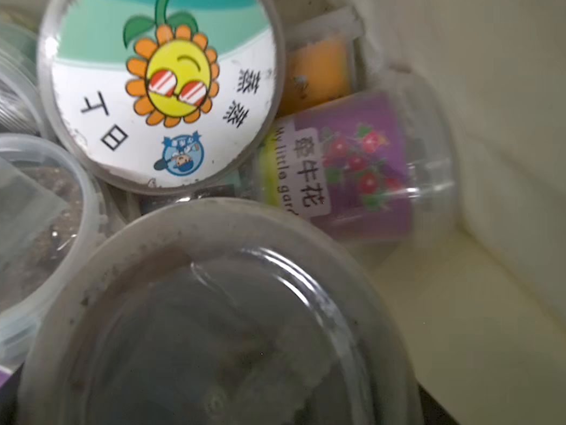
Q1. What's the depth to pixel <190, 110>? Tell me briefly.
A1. The depth of pixel <190, 110> is 128 mm.

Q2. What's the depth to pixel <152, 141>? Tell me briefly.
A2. The depth of pixel <152, 141> is 127 mm.

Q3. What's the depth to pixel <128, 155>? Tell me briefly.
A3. The depth of pixel <128, 155> is 125 mm.

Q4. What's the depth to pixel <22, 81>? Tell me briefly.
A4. The depth of pixel <22, 81> is 108 mm.

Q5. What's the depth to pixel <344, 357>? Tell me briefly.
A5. The depth of pixel <344, 357> is 79 mm.

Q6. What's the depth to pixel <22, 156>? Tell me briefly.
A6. The depth of pixel <22, 156> is 120 mm.

